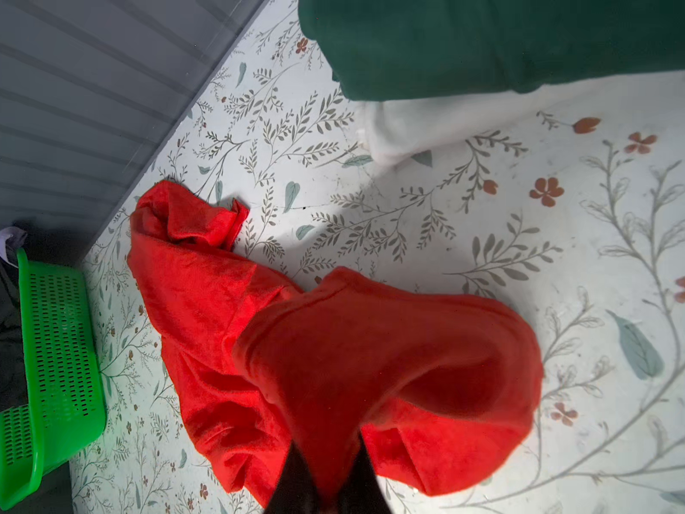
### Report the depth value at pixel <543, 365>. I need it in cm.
I'd estimate 18.2cm.

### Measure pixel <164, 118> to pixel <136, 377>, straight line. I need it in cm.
The distance is about 37.7cm.

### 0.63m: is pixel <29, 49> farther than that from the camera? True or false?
False.

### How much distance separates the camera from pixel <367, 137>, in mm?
Roughly 220mm.

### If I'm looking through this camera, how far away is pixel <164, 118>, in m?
Close to 0.429m.

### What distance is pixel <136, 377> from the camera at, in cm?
43.8cm.

